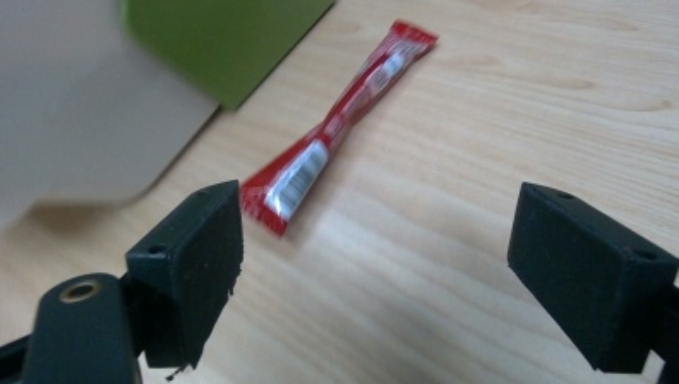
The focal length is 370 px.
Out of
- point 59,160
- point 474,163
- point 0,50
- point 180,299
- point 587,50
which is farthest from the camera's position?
point 587,50

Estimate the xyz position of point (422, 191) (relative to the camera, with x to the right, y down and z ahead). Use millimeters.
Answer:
(36, 0, 161)

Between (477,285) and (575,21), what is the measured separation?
17.9 centimetres

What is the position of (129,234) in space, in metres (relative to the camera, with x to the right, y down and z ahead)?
(-0.092, 0.018, 0.163)

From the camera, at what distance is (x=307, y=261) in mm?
147

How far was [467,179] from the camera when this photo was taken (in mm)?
162

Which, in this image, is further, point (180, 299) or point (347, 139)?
point (347, 139)

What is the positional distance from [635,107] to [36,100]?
24.4 cm

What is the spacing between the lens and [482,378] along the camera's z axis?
11.9 cm

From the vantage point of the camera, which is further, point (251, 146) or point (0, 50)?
point (251, 146)

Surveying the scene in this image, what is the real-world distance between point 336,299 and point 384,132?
8.5 centimetres

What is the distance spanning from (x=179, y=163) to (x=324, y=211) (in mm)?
80

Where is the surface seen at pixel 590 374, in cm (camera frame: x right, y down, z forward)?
(7.9, 5.7, 11.6)

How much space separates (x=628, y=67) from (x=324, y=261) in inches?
7.28

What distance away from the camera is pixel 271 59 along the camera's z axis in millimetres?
209

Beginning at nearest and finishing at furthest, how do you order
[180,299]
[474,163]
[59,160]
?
[180,299], [59,160], [474,163]

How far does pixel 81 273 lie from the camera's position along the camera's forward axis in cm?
15.4

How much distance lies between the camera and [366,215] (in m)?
0.16

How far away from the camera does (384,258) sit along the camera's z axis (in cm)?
14.5

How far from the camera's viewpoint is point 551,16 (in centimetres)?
22.1

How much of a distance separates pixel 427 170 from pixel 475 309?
6.3 cm

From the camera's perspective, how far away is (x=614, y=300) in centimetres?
6.5

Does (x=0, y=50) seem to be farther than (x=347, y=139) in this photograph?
No
